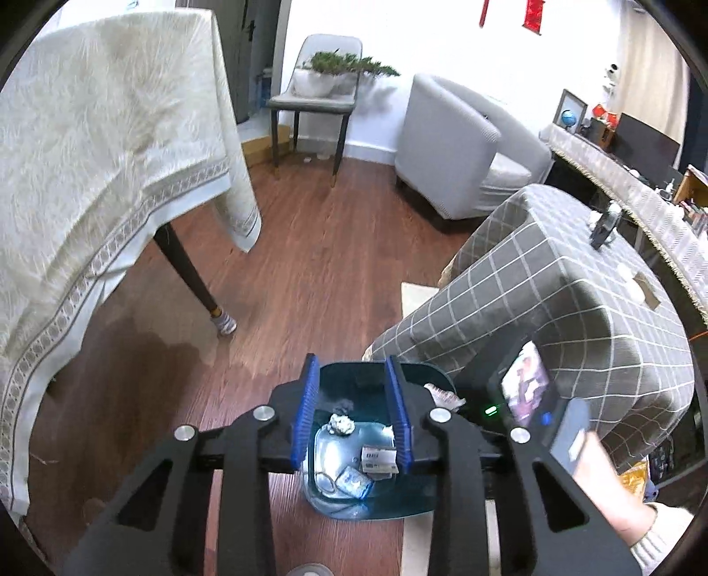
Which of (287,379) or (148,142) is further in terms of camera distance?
(287,379)

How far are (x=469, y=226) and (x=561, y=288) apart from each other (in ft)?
3.785

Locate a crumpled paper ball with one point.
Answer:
(341, 424)

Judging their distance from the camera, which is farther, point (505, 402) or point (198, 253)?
point (198, 253)

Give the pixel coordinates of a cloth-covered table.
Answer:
[89,155]

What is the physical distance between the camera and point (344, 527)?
16.38 inches

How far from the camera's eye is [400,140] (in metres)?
1.157

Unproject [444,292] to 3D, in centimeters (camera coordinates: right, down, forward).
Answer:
(13.5, -0.1, 38.2)

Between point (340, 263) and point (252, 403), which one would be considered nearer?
point (252, 403)

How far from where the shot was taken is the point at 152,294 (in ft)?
2.343

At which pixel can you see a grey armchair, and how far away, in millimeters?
(460,146), 872 millimeters

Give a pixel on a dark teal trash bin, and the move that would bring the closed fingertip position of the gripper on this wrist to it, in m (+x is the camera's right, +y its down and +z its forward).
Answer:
(425, 377), offset (0.115, 0.096, 0.271)

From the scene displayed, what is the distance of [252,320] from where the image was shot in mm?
727

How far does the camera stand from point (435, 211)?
129.3 cm

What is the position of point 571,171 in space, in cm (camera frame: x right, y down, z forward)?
(138.6, -76.9, 116.4)

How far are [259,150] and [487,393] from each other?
5.268 ft

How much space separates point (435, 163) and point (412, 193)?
36.8 cm

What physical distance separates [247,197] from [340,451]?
536 millimetres

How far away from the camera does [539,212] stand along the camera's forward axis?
29.1 centimetres

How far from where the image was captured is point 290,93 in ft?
3.629

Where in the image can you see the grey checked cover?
[575, 288]

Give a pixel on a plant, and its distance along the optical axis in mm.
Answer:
(333, 64), 890 mm

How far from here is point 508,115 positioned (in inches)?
43.37
